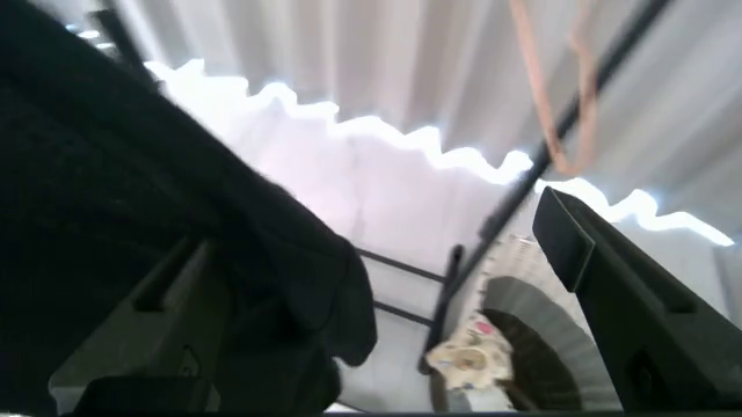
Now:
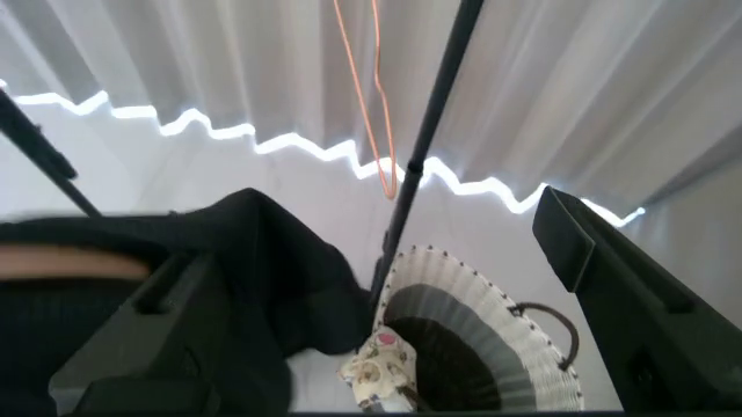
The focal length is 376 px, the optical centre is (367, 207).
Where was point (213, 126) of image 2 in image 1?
[298, 102]
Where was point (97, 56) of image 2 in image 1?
[198, 25]
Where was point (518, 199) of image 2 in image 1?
[606, 202]
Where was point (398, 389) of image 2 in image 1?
[496, 382]
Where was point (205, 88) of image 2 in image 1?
[295, 62]
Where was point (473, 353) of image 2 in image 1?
[554, 357]
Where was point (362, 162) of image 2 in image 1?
[445, 149]
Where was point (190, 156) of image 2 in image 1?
[272, 129]
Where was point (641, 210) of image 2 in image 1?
out of view
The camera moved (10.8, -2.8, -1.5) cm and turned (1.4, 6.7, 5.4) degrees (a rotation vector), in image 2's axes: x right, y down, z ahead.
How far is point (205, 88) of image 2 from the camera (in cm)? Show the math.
Match in image 1: (295, 62)
Lens distortion: small
Without the rotation = (295, 62) rotated by (-1.4, -6.7, -5.4) degrees = (236, 78)
Parallax in x = 236 − 205 = 31 px
Pixels from centre = 236 − 367 = -131 px
Depth = (focal length × move right − pixels from centre × move ahead) / parallax = (376 × 10.8 − (-131) × (-1.5)) / 31 = (4060.8 − 196.5) / 31 = 3864.3 / 31 = 124.7 cm
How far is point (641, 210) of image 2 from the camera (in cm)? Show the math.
Match in image 1: out of view, so can't triangulate
Depth ≈ 130.8 cm
